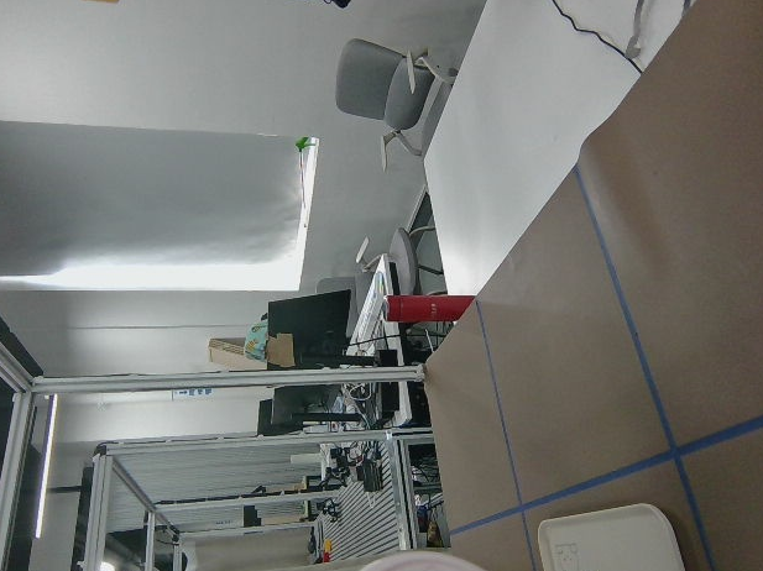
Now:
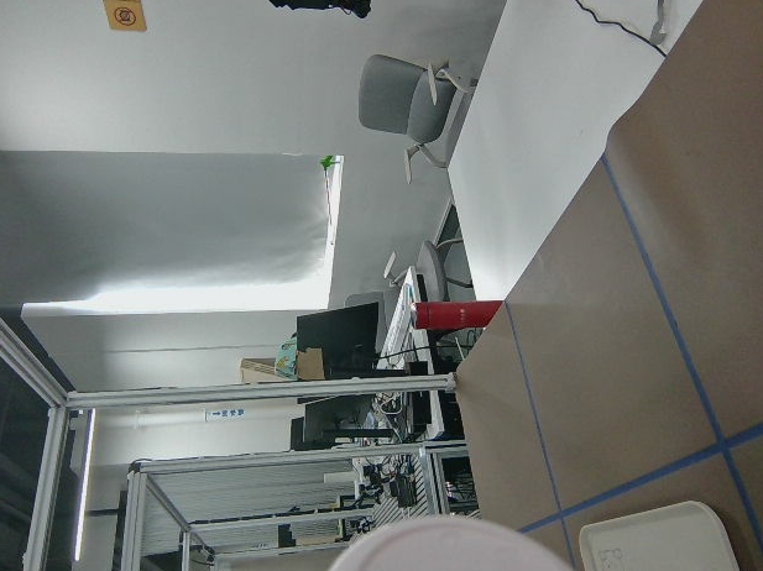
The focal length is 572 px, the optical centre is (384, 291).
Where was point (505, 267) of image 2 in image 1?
[476, 260]
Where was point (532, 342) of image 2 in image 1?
[500, 341]
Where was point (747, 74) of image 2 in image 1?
[714, 102]
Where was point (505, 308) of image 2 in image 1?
[475, 307]
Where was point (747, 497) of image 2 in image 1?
[695, 502]
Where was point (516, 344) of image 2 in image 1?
[485, 341]
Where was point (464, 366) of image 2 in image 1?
[433, 359]
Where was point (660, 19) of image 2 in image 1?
[636, 33]
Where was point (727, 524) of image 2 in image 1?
[676, 527]
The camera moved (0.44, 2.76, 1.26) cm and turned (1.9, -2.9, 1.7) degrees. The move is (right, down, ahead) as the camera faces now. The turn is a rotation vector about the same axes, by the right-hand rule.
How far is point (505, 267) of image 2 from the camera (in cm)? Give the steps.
In image 1: (476, 260)
Lens distortion: small
Corrected for the turn = (476, 260) rotated by (-1.9, 2.9, -1.7) degrees = (505, 276)
Parallax in y = 276 − 267 = 9 px, too small to triangulate
Depth by eye ≈ 137.8 cm
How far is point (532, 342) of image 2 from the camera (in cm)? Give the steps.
In image 1: (500, 341)
Lens distortion: small
Corrected for the turn = (500, 341) rotated by (-1.9, 2.9, -1.7) degrees = (533, 357)
Parallax in y = 357 − 342 = 15 px
Pixels from centre = 357 − 291 = 66 px
Depth = (focal length × move down − pixels from centre × move ahead) ÷ parallax = (572 × 2.76 − 66 × 1.26) ÷ 15 = (1578.72 − 83.16) ÷ 15 = 1495.56 ÷ 15 = 99.7 cm
